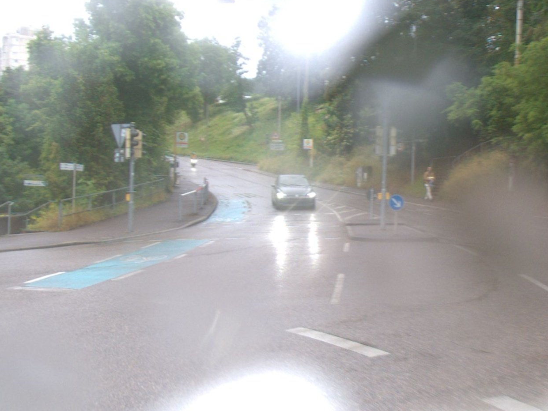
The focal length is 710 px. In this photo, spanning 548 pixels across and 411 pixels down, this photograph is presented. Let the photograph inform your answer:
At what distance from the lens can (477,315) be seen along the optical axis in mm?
8414

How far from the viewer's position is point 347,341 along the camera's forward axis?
714cm

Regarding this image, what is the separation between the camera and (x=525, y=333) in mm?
7371

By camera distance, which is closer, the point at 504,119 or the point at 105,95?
the point at 105,95

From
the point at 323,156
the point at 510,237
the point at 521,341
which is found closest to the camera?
the point at 521,341

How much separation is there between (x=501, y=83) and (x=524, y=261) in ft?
60.3

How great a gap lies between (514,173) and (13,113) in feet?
196

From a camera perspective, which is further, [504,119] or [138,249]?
[504,119]

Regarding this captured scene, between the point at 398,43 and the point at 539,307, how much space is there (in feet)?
121

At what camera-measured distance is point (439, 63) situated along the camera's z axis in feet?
135

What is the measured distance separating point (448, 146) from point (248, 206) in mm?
18455

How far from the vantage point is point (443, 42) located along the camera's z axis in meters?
42.6

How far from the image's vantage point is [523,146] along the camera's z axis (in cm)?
2989

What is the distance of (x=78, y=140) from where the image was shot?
91.5 feet

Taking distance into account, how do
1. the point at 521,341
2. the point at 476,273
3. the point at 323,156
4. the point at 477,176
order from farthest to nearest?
the point at 323,156 → the point at 477,176 → the point at 476,273 → the point at 521,341

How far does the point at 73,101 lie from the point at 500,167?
2016 centimetres

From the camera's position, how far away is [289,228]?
22452 mm

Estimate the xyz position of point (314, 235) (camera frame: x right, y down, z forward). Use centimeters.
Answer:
(114, 82, 2013)

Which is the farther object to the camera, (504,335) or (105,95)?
(105,95)

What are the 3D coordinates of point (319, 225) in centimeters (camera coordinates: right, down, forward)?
(152, 63, 2348)

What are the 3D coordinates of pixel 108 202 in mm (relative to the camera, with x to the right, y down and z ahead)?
(-6137, -122, 27235)

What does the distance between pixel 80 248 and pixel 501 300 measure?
11.6 metres

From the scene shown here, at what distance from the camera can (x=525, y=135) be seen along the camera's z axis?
26419 millimetres
